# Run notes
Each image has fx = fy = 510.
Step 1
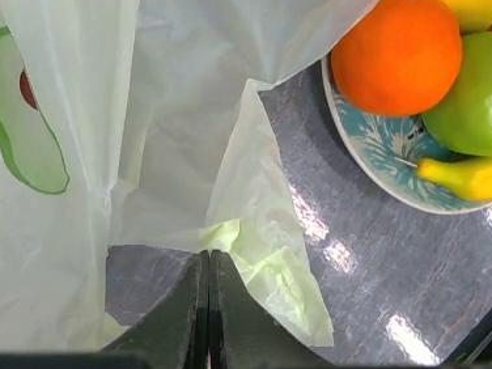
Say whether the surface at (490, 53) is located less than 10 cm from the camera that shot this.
no
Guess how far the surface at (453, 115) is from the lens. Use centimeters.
around 33.3 cm
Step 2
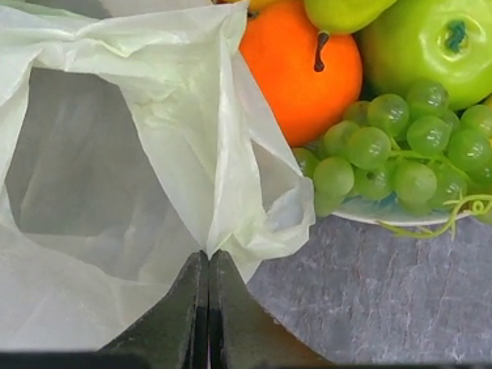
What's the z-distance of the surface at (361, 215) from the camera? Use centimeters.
around 29.2 cm
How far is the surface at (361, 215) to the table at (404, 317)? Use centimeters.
around 7.3 cm
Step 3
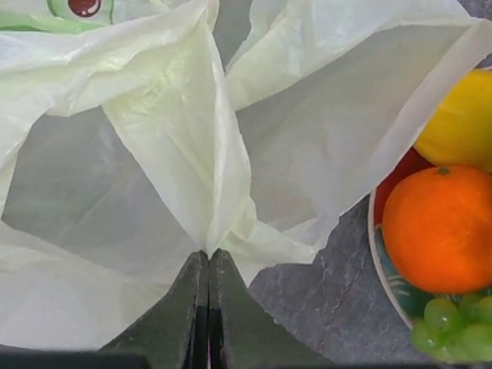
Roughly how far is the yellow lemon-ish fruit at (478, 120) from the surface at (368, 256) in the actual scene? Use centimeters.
around 11.5 cm
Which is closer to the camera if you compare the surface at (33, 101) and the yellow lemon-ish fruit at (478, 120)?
the surface at (33, 101)
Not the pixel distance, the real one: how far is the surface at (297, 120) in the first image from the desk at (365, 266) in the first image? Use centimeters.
around 12.2 cm
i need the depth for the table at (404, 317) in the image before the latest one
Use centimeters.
around 31.3 cm
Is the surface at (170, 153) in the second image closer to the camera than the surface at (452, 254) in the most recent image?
yes
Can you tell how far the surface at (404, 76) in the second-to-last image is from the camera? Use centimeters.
around 25.0 cm
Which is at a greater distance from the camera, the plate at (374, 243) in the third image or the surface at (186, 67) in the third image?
the plate at (374, 243) in the third image
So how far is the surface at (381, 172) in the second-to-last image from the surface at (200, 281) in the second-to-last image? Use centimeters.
around 13.4 cm
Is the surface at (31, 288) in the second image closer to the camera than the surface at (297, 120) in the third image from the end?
yes
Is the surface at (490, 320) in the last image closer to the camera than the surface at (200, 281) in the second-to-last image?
no
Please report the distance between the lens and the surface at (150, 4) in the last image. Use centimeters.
around 33.3 cm
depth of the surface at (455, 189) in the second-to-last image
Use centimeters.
around 23.5 cm
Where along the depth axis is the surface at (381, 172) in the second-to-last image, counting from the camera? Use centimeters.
around 23.3 cm
